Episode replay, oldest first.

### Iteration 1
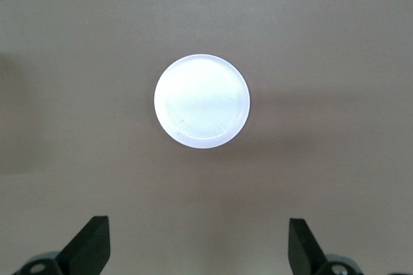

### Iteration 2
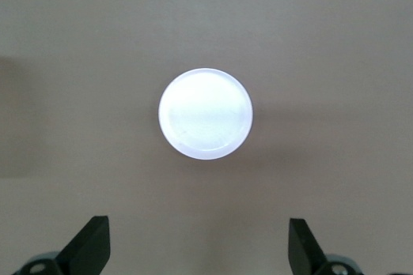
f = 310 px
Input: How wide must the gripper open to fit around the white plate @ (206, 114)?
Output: Roughly 7.4 inches.
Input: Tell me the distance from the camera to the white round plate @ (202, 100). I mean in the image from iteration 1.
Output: Roughly 23.8 inches.
